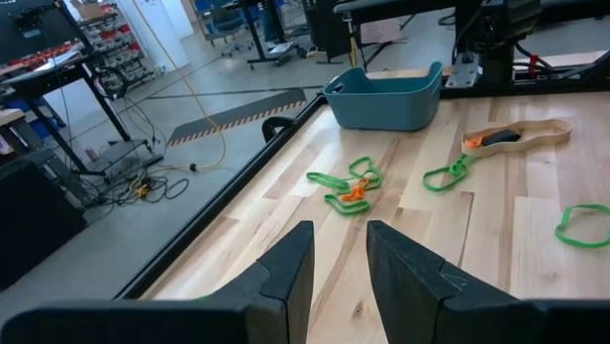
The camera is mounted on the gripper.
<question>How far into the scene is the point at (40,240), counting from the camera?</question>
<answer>214.1 cm</answer>
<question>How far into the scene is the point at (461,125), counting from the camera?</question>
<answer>53.5 cm</answer>
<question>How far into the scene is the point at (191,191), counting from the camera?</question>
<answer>235.6 cm</answer>
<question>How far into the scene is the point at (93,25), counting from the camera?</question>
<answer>497.0 cm</answer>
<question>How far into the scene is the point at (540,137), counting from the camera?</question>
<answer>43.3 cm</answer>
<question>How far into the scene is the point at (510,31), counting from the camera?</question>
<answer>51.4 cm</answer>
